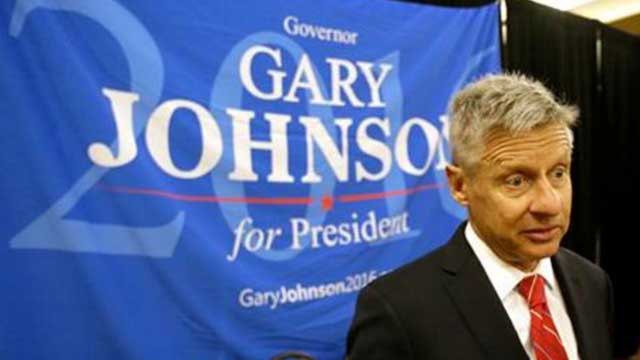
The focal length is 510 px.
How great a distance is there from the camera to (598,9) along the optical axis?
13.2ft

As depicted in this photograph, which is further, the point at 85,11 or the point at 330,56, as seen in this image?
the point at 330,56

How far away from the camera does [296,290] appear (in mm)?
1799

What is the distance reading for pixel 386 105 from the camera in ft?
6.80

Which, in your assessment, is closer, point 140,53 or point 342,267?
point 140,53

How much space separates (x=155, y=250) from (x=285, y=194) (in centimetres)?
49

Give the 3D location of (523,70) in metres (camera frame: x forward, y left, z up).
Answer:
(2.84, -1.14, 0.61)

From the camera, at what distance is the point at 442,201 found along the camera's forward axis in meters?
2.24

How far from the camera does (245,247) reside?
1.70 meters

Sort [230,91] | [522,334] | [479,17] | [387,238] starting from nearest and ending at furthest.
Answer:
[522,334]
[230,91]
[387,238]
[479,17]

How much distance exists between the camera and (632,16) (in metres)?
4.01

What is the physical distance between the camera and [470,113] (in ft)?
2.80

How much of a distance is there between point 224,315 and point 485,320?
1008mm

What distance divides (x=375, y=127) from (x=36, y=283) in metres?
1.29

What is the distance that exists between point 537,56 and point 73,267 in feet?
8.76

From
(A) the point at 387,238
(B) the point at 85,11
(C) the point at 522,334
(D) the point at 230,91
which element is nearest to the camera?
(C) the point at 522,334

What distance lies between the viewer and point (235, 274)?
65.3 inches

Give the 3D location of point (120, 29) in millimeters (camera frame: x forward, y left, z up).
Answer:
(1470, 577, 436)

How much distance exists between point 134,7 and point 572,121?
1.23m

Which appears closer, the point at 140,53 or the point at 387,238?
the point at 140,53

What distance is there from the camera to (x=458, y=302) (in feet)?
2.79

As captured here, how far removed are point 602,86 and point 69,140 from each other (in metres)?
3.39

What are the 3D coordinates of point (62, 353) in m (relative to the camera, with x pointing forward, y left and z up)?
(1.35, 0.69, -0.46)
